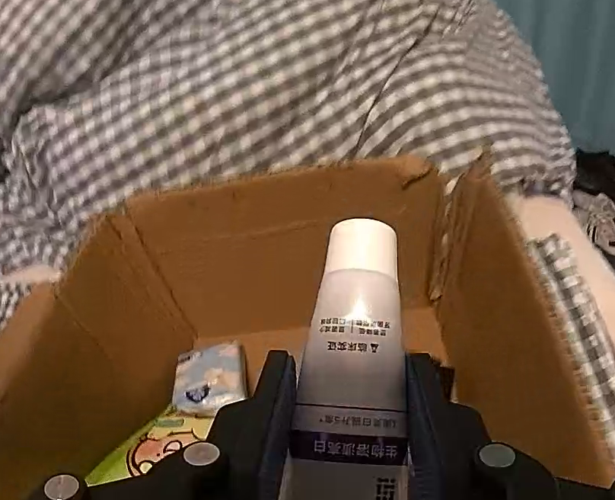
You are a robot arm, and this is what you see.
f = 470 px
Now find how far the toothpaste tube seen at [349, 419] is from the spot at pixel [462, 350]. (in centimetres) Digits only.
22.0
How far from the camera would you say the cardboard box seen at [501, 282] is (centimetres)? Digits only.
23.2
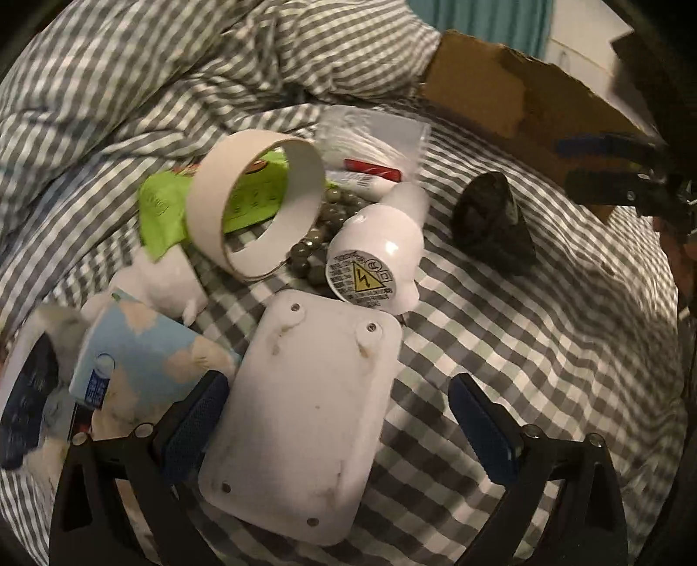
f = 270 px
Now find how far the white plate seen at [301, 418] is from the spot at pixel [458, 212]. (in centimetres) Digits only.
17.0
How far from the camera would you say the spot at pixel [458, 212] is (centimetres)? Digits only.
17.7
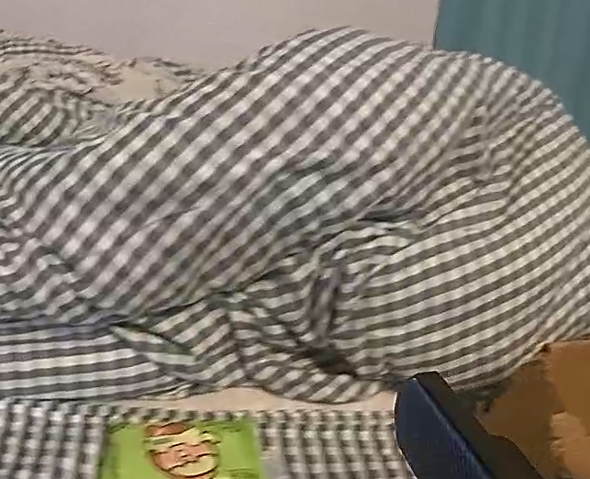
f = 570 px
Now find how far the green snack packet seen at [179, 467] is from the heaped checked duvet seen at [137, 209]. (in centimetres) Digits only.
21.3
How far from the camera would you say the green snack packet seen at [179, 467] is (centimetres)? Digits only.
42.6
